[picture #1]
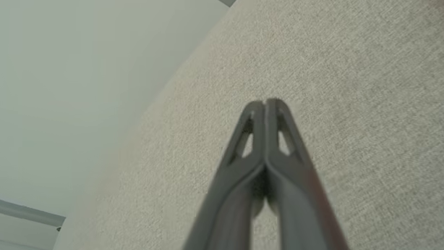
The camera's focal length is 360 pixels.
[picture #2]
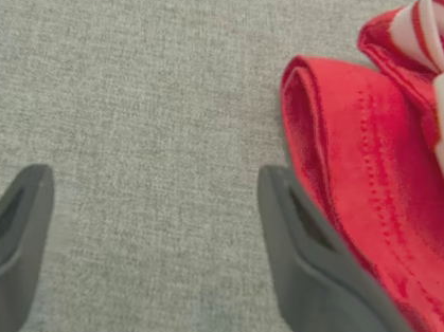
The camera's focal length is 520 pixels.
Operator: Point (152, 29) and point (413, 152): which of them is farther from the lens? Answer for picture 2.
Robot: I think point (152, 29).
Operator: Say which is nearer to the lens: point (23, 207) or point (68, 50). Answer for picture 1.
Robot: Point (68, 50) is closer.
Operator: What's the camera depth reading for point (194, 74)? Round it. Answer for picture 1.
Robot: Its depth is about 42 centimeters.
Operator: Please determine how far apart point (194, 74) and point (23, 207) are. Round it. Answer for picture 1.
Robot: Approximately 103 centimeters.
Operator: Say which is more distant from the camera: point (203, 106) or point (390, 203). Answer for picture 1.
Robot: Point (203, 106) is more distant.
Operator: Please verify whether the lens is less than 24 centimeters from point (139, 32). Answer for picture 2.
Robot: Yes.
